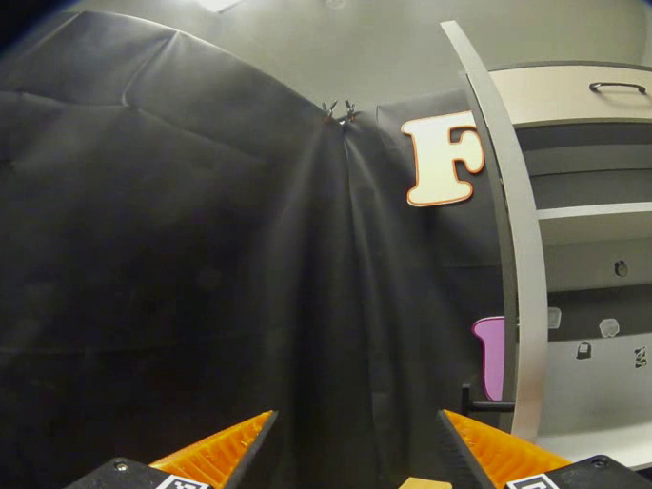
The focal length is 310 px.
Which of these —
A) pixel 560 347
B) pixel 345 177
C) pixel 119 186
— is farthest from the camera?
pixel 345 177

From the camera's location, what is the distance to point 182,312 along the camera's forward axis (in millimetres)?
370

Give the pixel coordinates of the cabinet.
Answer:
(635, 210)

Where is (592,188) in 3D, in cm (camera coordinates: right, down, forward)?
(51.3, -14.9, 41.8)

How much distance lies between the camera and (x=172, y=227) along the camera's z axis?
38.3 centimetres

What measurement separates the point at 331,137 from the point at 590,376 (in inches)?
35.73

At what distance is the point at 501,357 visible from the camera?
506mm

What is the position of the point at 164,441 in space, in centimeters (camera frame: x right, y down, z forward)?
(-22.6, 27.9, 27.5)

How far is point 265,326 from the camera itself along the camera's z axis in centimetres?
49.5

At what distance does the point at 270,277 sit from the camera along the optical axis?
0.532 meters

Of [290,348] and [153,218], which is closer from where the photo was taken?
[153,218]

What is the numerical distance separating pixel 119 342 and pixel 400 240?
0.624 meters

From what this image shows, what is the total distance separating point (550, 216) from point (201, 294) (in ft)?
1.591

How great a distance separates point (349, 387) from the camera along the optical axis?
651 millimetres

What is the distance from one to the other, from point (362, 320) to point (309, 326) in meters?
0.198

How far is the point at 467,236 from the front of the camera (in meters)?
0.607

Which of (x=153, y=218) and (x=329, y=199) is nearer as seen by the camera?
(x=153, y=218)

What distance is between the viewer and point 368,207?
77.9 cm
